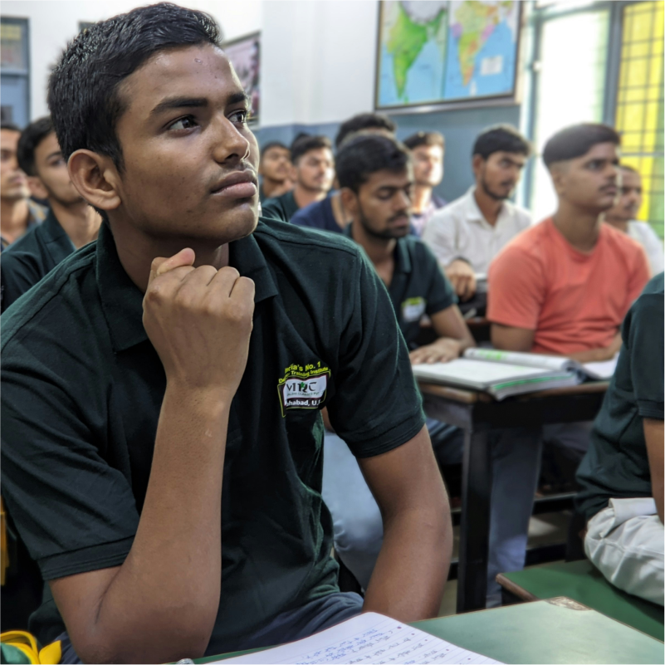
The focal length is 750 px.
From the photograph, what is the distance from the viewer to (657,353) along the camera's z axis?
1148mm

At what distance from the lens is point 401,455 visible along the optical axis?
3.24 feet

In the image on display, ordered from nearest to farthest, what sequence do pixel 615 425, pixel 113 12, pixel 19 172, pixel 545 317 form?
1. pixel 615 425
2. pixel 545 317
3. pixel 19 172
4. pixel 113 12

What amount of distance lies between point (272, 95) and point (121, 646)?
22.7 feet

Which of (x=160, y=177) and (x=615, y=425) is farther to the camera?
(x=615, y=425)

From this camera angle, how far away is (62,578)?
800 millimetres

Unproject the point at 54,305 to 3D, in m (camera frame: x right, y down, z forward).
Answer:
(-0.33, -0.03, 0.91)

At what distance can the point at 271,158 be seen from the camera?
5.47 meters

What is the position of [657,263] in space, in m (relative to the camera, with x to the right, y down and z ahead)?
(1.50, -0.32, 3.46)

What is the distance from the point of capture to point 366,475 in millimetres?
1023

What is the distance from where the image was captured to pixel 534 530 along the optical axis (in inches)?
110

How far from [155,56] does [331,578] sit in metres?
0.72

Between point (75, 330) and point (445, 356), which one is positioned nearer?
point (75, 330)

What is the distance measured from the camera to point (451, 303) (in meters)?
2.55

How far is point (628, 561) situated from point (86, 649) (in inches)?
32.0

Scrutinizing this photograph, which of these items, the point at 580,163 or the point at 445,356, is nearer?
the point at 445,356

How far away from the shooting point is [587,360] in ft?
8.29

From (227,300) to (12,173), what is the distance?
2.87m

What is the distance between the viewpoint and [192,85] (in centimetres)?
90

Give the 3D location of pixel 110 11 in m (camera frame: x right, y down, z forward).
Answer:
(-2.54, -3.68, 8.61)

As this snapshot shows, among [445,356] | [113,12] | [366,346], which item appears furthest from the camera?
[113,12]

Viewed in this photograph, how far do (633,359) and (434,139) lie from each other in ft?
14.0

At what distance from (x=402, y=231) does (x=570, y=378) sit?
3.05 ft
